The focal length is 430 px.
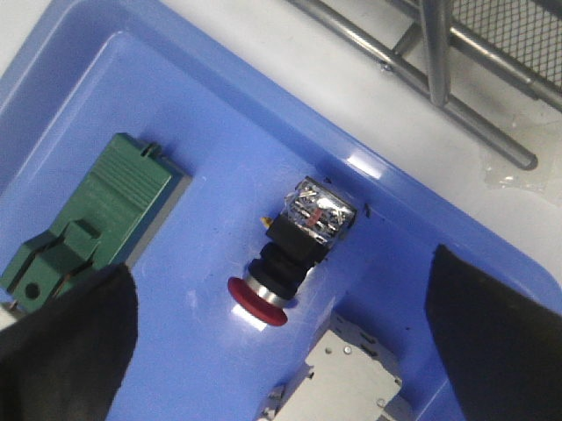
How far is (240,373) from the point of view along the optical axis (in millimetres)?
256

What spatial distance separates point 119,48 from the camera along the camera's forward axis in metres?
0.275

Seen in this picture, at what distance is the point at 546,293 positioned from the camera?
20.3 centimetres

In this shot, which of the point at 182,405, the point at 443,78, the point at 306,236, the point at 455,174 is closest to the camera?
the point at 443,78

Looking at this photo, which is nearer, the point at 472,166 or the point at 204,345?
the point at 472,166

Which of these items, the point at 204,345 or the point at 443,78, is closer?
the point at 443,78

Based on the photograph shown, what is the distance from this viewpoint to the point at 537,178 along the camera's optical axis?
0.772 feet

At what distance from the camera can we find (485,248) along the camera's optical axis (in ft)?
0.685

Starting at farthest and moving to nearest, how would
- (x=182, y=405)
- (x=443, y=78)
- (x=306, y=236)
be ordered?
(x=182, y=405) → (x=306, y=236) → (x=443, y=78)

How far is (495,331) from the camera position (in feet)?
0.273

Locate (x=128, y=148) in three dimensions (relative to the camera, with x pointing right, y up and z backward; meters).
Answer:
(-0.086, 0.024, -0.242)

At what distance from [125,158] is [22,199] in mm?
92

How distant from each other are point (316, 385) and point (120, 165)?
156 millimetres

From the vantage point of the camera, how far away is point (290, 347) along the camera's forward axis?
0.251 m

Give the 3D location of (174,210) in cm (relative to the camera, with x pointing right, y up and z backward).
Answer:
(-6.6, -1.2, -26.6)

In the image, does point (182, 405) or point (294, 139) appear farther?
point (182, 405)

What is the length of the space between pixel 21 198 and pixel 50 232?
0.056 m

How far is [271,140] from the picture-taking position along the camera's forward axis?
256 mm

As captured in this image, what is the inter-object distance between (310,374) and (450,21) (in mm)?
171

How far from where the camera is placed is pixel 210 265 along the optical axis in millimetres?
262

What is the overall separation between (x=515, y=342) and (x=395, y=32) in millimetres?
205

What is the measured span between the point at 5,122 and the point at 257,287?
7.13 inches

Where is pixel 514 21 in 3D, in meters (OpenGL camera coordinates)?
(0.128, 0.093, -0.239)
